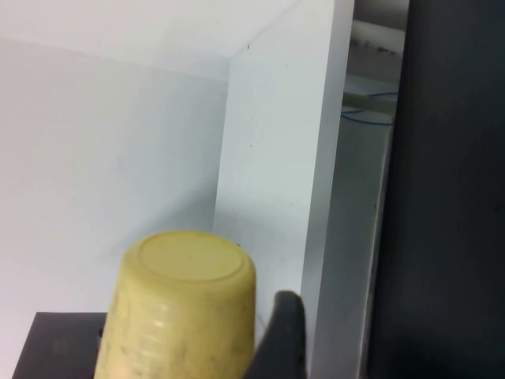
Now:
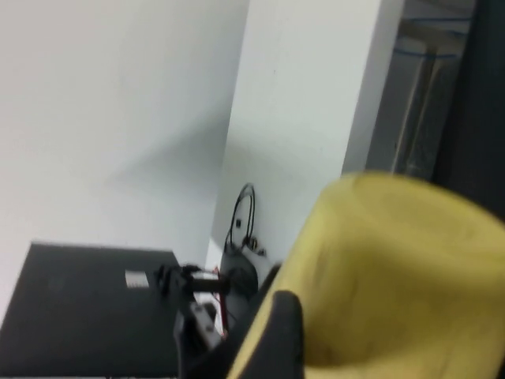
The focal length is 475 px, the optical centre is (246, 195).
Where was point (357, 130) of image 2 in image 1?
[317, 188]
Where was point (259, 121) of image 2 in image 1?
[241, 189]
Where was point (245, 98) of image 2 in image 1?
[228, 170]
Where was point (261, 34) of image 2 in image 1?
[239, 115]
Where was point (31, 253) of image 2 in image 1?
[37, 324]
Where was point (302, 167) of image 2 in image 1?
[278, 224]
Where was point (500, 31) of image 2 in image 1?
[417, 102]
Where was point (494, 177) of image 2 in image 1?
[424, 216]
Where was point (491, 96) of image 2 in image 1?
[415, 153]
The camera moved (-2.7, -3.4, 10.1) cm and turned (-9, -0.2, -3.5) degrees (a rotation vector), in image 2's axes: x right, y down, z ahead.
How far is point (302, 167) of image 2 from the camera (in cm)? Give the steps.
Same point in image 1: (278, 224)
Lens distortion: small
Corrected for the turn = (278, 224) rotated by (9, 0.2, 3.5) degrees = (280, 151)
Disparity in x = 280 - 302 = -22 px
Pixels from centre = 280 - 246 = 34 px
Depth = (focal length * move right - pixels from centre * move ahead) / disparity = (475 * (-2.7) - 34 * 10.1) / (-22) = (-1282.5 - 343.4) / (-22) = -1625.9 / (-22) = 73.9 cm
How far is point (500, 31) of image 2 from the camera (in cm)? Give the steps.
Same point in image 1: (417, 102)
Lens distortion: small
Corrected for the turn = (417, 102) rotated by (9, 0.2, 3.5) degrees = (434, 33)
Disparity in x = 434 - 500 = -66 px
Pixels from centre = 434 - 246 = 188 px
Depth = (focal length * move right - pixels from centre * move ahead) / disparity = (475 * (-2.7) - 188 * 10.1) / (-66) = (-1282.5 - 1898.8) / (-66) = -3181.3 / (-66) = 48.2 cm
